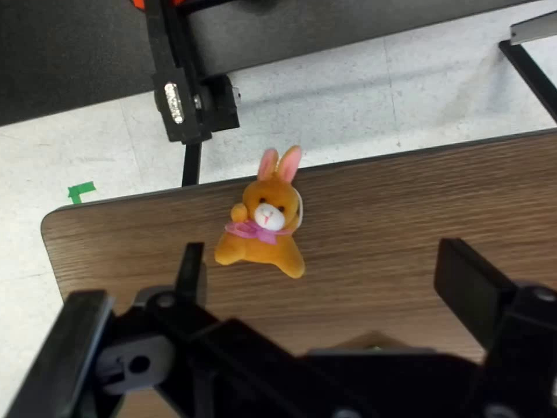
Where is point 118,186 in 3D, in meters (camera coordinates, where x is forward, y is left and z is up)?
(1.050, 0.404, 0.058)

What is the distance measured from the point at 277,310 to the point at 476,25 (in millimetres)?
741

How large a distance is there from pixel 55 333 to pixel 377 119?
845mm

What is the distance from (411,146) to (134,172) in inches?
25.41

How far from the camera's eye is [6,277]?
3.759 feet

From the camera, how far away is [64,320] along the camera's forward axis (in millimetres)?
102

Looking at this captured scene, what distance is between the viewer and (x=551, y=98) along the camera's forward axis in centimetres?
70.0

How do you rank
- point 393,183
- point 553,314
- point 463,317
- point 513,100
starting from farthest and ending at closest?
point 513,100
point 393,183
point 463,317
point 553,314

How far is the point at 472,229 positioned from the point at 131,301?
0.859 ft

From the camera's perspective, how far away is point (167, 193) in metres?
0.304

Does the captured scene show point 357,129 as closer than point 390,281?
No

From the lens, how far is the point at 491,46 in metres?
0.825

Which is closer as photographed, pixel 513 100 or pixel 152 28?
pixel 152 28

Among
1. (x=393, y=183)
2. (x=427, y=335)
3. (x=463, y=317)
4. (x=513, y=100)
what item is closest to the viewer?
(x=463, y=317)

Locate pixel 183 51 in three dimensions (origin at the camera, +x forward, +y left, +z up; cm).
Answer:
(21.9, 5.0, 8.2)

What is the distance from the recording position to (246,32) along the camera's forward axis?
239 mm

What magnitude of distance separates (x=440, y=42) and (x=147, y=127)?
2.137 feet

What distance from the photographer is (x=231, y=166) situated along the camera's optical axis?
3.035 ft

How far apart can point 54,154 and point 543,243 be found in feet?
3.441

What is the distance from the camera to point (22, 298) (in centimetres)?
116.4

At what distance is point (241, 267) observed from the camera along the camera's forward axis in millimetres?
318

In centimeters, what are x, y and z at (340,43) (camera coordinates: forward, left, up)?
(23.7, -3.4, 9.1)

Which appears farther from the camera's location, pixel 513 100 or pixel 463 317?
pixel 513 100
